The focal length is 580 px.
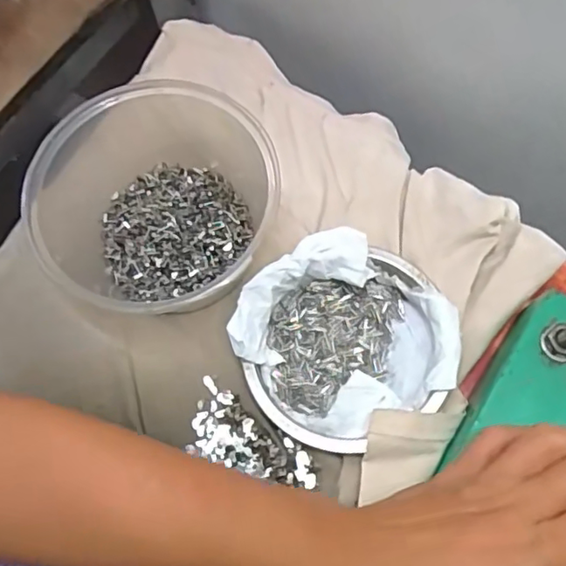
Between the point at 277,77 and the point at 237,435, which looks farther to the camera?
the point at 277,77

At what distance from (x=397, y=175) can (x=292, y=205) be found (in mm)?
76

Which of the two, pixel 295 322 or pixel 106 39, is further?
pixel 106 39

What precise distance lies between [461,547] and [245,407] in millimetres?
158

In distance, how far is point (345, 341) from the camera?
0.364 m

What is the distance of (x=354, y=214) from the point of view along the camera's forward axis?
392mm

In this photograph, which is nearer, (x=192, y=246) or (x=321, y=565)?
(x=321, y=565)

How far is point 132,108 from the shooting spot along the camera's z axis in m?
0.394

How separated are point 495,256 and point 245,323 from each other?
0.546 feet

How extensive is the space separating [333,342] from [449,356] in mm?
73

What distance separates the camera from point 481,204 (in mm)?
375

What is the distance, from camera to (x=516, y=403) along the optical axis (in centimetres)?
30.5

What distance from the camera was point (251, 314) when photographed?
34.8 centimetres

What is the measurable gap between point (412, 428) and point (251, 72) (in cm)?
28.0

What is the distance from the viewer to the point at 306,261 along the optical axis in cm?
35.5

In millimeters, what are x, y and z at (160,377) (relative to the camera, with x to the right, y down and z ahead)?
(-76, 59, 359)

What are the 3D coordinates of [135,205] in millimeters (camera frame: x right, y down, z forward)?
(-98, -51, 384)

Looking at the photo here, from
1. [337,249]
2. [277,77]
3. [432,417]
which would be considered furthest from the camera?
[277,77]

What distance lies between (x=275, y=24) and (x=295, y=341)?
27.0cm

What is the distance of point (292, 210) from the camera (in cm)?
39.9

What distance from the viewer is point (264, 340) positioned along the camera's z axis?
1.154 ft

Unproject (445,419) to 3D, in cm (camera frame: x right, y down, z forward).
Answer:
(8.9, 7.5, 31.8)

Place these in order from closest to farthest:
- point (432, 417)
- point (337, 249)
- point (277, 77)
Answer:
1. point (432, 417)
2. point (337, 249)
3. point (277, 77)
